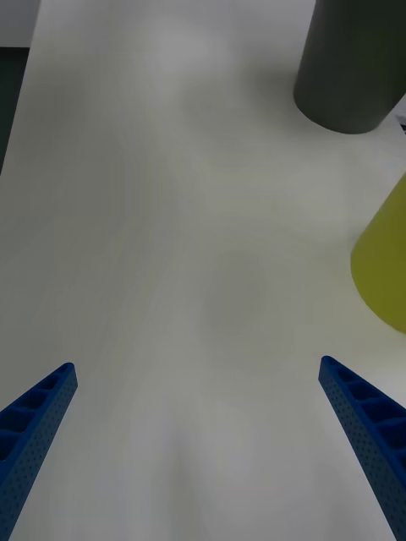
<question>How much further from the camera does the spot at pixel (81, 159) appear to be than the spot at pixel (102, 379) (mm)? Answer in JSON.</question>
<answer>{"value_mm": 121}</answer>
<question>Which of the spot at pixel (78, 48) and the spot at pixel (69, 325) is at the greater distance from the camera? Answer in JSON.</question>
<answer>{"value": "spot at pixel (78, 48)"}</answer>
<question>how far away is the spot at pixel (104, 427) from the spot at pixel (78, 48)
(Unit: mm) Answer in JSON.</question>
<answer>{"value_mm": 586}</answer>
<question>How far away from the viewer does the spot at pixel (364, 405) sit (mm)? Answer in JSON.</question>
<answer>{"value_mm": 135}</answer>
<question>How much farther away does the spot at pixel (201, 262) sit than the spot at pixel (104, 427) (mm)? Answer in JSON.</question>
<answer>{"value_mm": 97}</answer>
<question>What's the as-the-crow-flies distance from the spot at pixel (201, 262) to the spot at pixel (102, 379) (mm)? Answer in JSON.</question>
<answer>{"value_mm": 164}</answer>
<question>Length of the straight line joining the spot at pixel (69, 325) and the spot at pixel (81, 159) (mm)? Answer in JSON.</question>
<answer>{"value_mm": 225}</answer>
